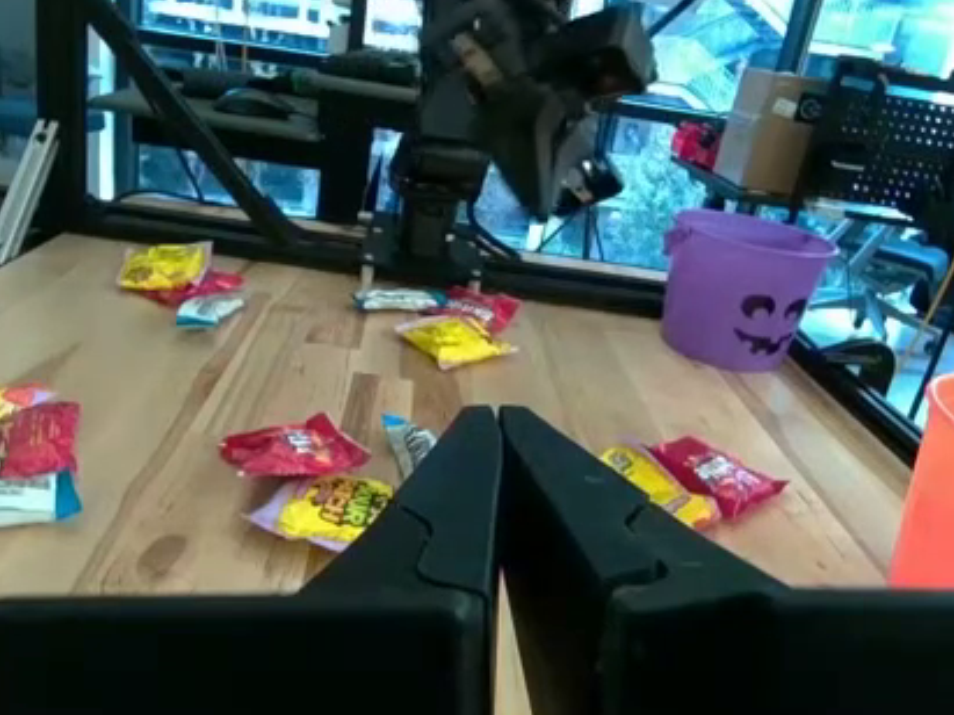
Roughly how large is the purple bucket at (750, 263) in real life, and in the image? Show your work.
Actual size ≈ 11.6 cm
Opposite edges: (669, 275), (804, 309)
Apparent size = √((804 − 669)² + (309 − 275)²) = 139 px
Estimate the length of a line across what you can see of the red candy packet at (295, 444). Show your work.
Actual size ≈ 7.8 cm
Opposite edges: (221, 444), (358, 444)
Apparent size = 358 − 221 = 137 px
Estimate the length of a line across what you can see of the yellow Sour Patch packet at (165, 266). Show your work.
Actual size ≈ 7.3 cm
Opposite edges: (121, 269), (206, 264)
Apparent size = √((206 − 121)² + (269 − 264)²) = 85 px
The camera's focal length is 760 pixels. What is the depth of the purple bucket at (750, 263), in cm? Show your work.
Distance from the camera = focal length × actual size / apparent size = 760 × 11.6 / 139 = 63.4 cm
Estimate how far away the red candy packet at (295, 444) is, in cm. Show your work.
Distance from the camera = focal length × actual size / apparent size = 760 × 7.8 / 137 = 43.3 cm
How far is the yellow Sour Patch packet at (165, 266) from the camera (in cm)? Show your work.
Distance from the camera = focal length × actual size / apparent size = 760 × 7.3 / 85 = 65.3 cm
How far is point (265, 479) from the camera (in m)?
0.411
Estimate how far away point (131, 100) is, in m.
1.171
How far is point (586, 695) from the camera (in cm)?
6.5
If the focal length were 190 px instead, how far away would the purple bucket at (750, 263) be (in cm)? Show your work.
Distance from the camera = focal length × actual size / apparent size = 190 × 11.6 / 139 = 15.9 cm
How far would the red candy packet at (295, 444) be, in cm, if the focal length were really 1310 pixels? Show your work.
Distance from the camera = focal length × actual size / apparent size = 1310 × 7.8 / 137 = 74.6 cm
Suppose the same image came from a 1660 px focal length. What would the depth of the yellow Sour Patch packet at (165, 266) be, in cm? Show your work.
Distance from the camera = focal length × actual size / apparent size = 1660 × 7.3 / 85 = 142.6 cm
